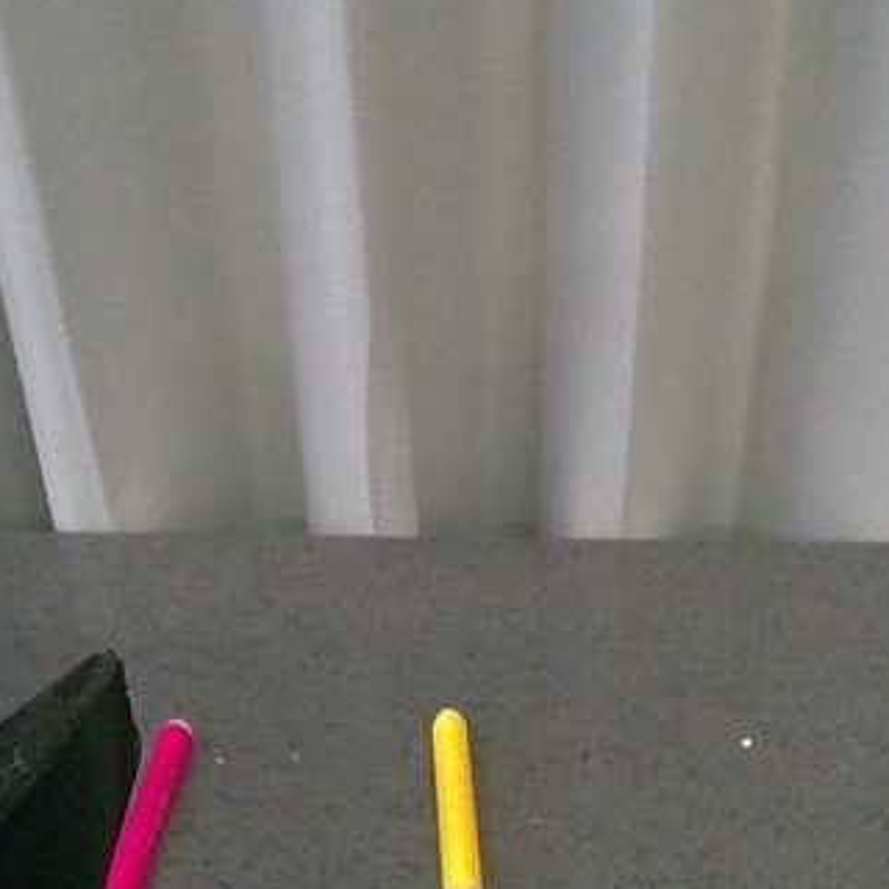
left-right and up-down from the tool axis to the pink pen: left: 14.4 centimetres / down: 28.9 centimetres
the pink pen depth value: 43.7 centimetres
